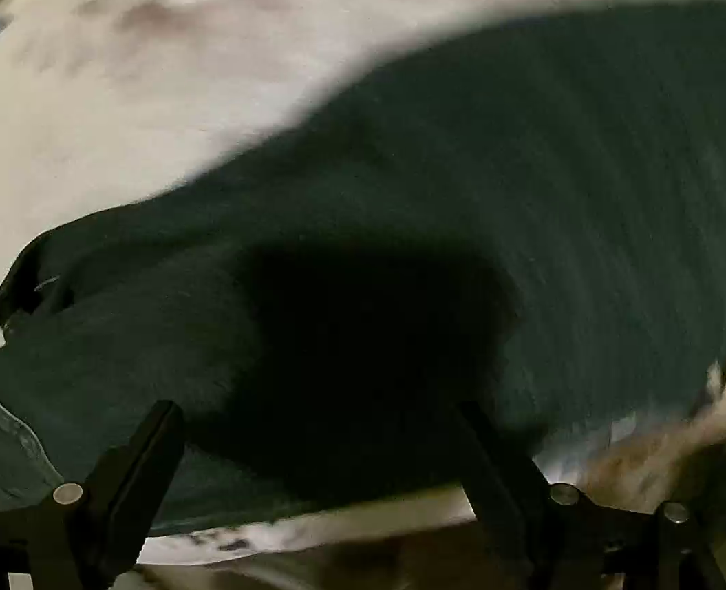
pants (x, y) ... (454, 241)
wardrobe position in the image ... no wardrobe in this image
